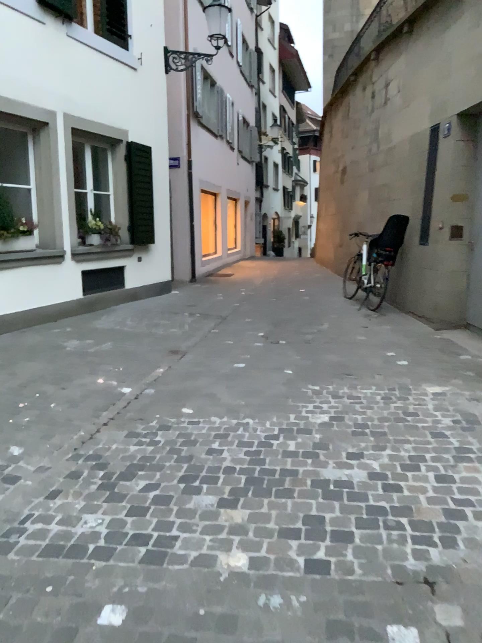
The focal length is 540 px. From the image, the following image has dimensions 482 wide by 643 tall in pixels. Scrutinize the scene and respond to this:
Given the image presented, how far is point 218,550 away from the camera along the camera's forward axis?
216 centimetres

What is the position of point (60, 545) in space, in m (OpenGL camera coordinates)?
(-0.74, -0.95, -2.22)

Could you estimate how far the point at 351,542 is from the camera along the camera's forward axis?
217 centimetres

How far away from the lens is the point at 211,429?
3.39 m

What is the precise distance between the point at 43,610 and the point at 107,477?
950mm

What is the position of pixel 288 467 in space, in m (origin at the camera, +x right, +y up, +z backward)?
(0.26, -0.81, -2.84)

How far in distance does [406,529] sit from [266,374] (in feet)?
7.79

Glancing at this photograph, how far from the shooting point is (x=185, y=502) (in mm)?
2529

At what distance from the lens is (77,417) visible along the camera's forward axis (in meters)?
3.64

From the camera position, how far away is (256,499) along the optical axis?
8.30 ft

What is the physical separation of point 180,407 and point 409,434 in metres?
1.56

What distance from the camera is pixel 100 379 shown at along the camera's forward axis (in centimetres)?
442

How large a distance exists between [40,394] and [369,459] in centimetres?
248

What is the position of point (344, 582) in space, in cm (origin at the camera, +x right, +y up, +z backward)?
(37, -97, -193)

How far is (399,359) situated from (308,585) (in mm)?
3181

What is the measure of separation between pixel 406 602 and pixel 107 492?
147 centimetres

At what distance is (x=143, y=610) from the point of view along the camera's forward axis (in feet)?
6.01

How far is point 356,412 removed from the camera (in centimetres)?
360
